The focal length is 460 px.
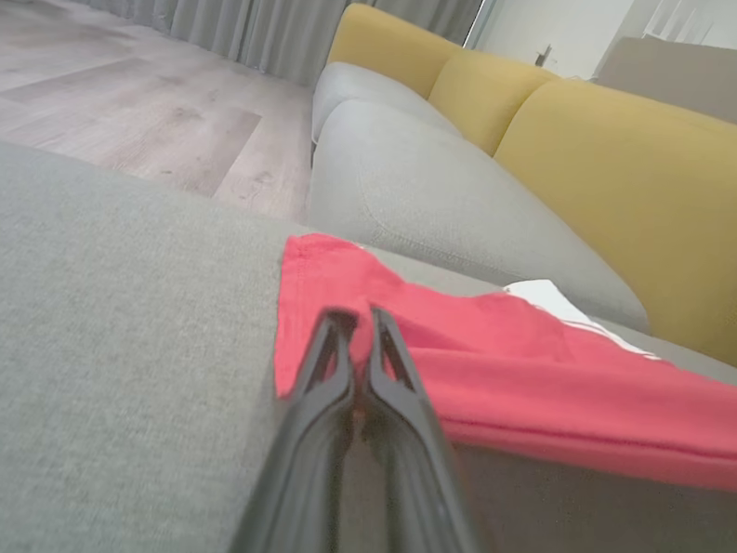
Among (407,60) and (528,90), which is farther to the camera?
(407,60)

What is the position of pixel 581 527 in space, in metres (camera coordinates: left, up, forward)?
(-0.115, -0.135, 0.241)

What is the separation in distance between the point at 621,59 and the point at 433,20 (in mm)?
2094

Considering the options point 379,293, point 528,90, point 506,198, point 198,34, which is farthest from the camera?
point 198,34

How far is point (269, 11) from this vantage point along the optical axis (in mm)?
3268

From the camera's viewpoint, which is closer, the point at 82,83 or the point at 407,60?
the point at 82,83

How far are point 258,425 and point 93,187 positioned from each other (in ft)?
0.882

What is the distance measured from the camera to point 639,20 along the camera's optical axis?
1700 mm

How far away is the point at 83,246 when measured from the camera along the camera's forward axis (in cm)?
28.3

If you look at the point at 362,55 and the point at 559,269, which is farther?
the point at 362,55

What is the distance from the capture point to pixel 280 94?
2.879 meters

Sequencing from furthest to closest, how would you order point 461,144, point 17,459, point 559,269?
point 461,144
point 559,269
point 17,459

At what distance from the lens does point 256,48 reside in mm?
3382

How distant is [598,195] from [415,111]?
850mm

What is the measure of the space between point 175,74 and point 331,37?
1482 mm

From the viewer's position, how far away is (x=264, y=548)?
0.171 ft

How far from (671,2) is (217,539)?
86.47 inches

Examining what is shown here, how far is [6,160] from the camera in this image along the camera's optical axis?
0.356 meters

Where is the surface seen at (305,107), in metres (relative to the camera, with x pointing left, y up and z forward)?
(0.398, 1.064, 2.863)

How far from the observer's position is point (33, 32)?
2.046m

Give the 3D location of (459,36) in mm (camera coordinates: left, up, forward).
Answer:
(-684, 1809, 3455)

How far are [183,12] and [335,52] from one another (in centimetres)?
135.2

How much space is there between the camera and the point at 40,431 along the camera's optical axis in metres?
0.176
